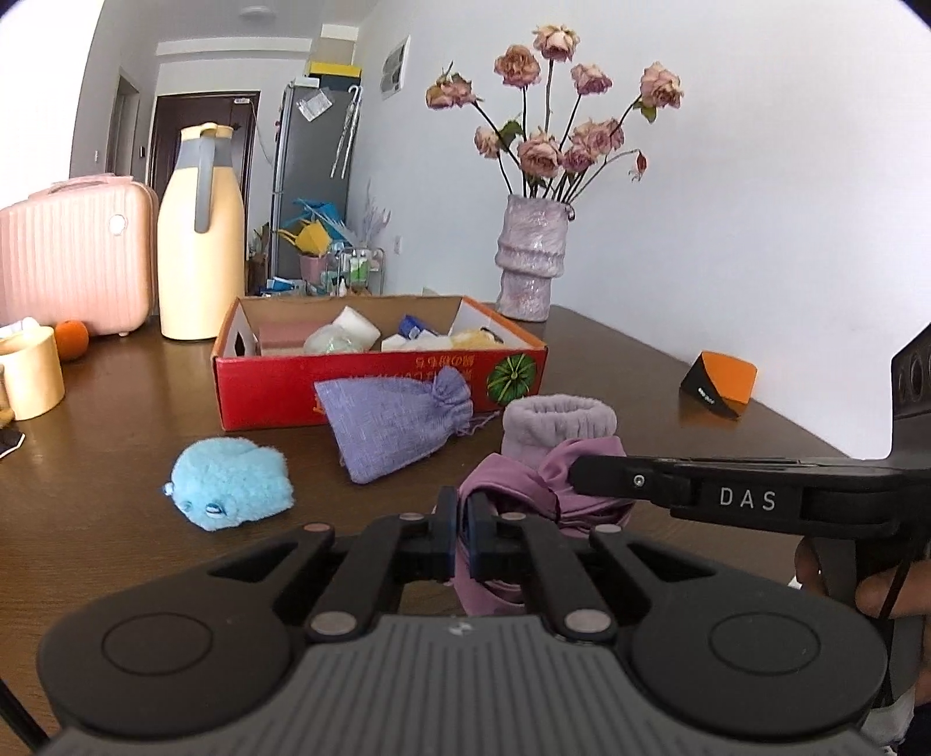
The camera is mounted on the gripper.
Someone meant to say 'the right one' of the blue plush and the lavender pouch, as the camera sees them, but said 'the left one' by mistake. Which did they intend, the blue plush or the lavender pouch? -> the lavender pouch
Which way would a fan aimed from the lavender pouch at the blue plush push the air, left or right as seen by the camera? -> left
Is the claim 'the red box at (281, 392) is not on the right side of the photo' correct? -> yes
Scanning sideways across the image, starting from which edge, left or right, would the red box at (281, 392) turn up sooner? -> left
